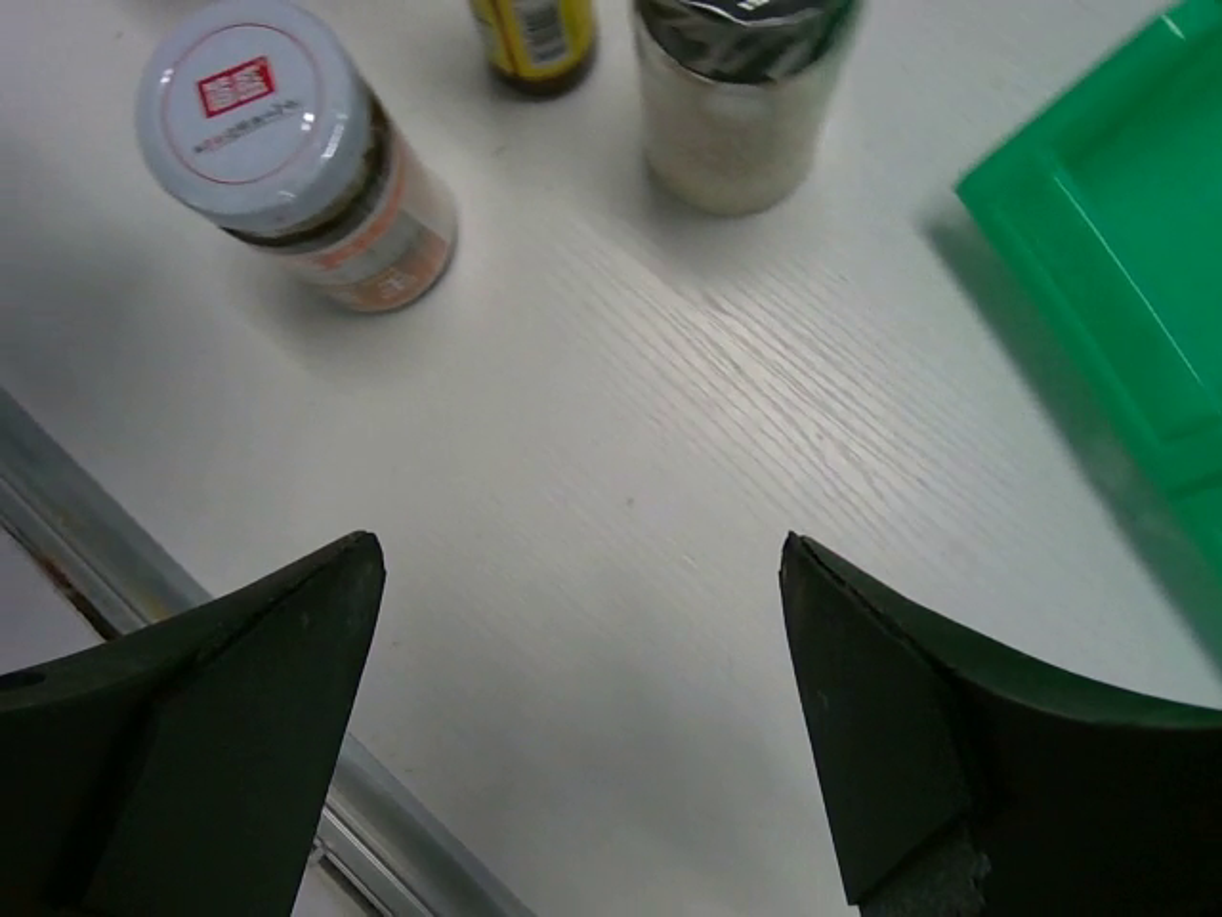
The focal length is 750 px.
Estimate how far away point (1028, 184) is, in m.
0.229
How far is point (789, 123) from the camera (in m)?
0.218
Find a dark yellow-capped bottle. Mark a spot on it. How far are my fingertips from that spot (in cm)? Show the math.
Where the fingertips would meet: pixel (579, 553), depth ≈ 14.9 cm
Dark yellow-capped bottle: pixel (541, 42), depth ≈ 25.5 cm
Forward = object depth - fingertip depth = 25.5 - 14.9 = 10.6 cm
Right of the fingertips ≈ -1.8 cm
Down from the fingertips ≈ -16.3 cm
Distance = sqrt(forward^2 + right^2 + down^2) = sqrt(10.6^2 + (-1.8)^2 + (-16.3)^2) = 19.5 cm
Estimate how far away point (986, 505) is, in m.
0.261
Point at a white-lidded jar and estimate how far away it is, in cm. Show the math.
Pixel: (264, 132)
Edges: (247, 242), (356, 73)
Apparent size = sqrt((356 - 247)^2 + (242 - 73)^2) = 201 px
Physical size ≈ 5.5 cm
Depth = focal length * physical size / apparent size = 750 * 5.5 / 201 = 20.5 cm
